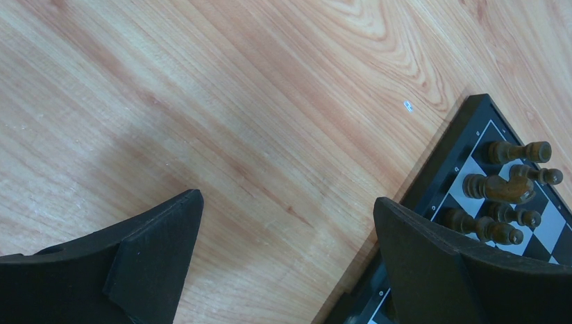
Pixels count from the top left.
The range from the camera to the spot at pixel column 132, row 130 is 142mm.
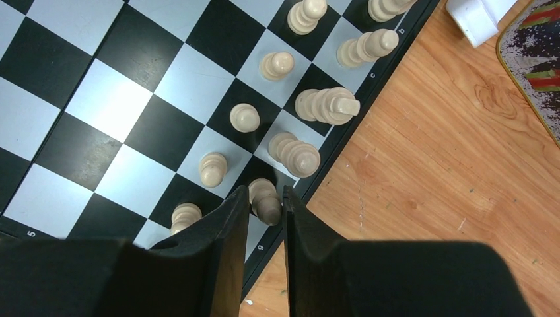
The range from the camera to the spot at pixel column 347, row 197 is 202mm.
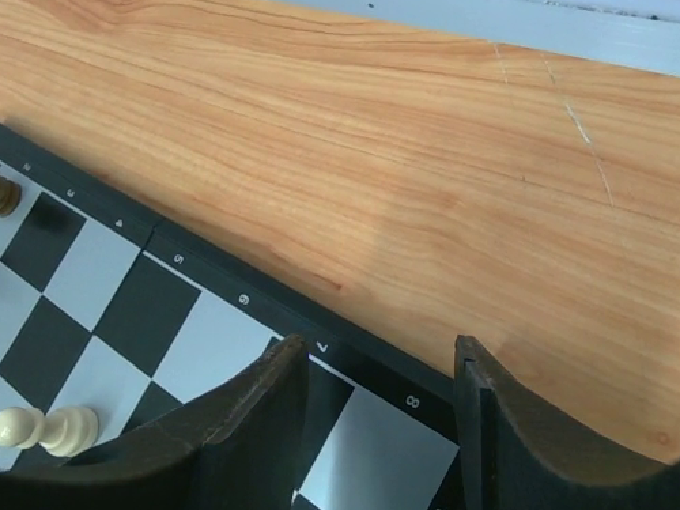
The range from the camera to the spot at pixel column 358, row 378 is 157mm.
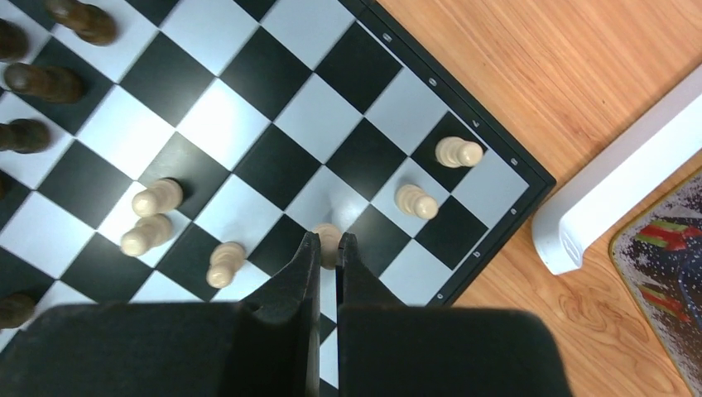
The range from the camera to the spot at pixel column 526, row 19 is 197mm.
